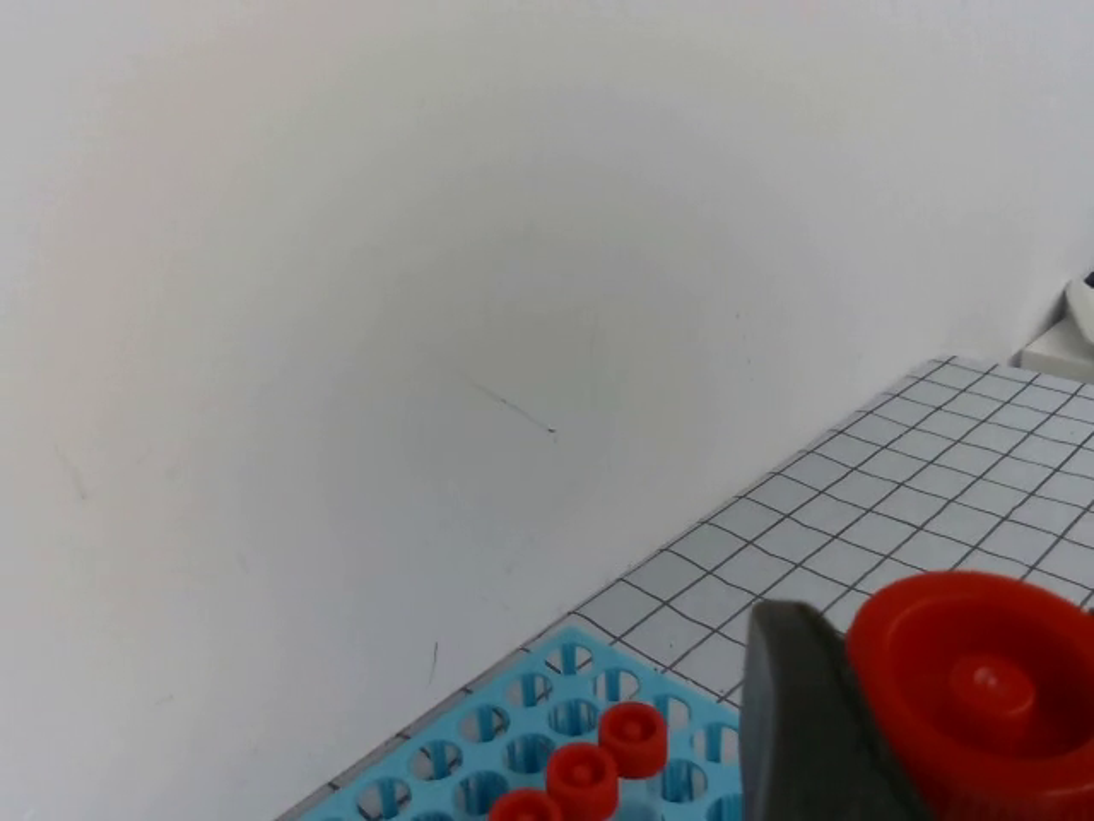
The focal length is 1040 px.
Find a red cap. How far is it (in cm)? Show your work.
Location: (633, 727)
Edge pixels: (633, 702), (633, 779)
Apparent size = 779 - 702 = 77 px
Actual size ≈ 3.4 cm
Depth = focal length * actual size / apparent size = 1040 * 3.4 / 77 = 45.9 cm
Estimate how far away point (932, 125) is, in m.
0.756
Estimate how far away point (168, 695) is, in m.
0.451
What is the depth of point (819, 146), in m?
0.668
